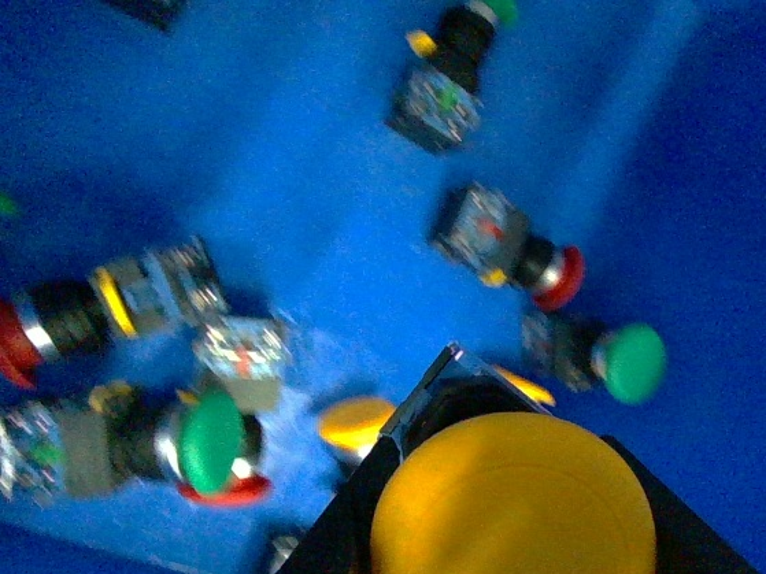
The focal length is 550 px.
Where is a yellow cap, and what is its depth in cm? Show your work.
Pixel: (513, 530)
Edges: (372, 534), (654, 534)
Size in the image = 654 - 372 = 282 px
Actual size ≈ 3.8 cm
Depth = focal length * actual size / size in the image = 550 * 3.8 / 282 = 7.4 cm
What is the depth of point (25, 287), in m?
0.199
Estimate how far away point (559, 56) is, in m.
0.303
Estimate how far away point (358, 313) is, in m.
0.260
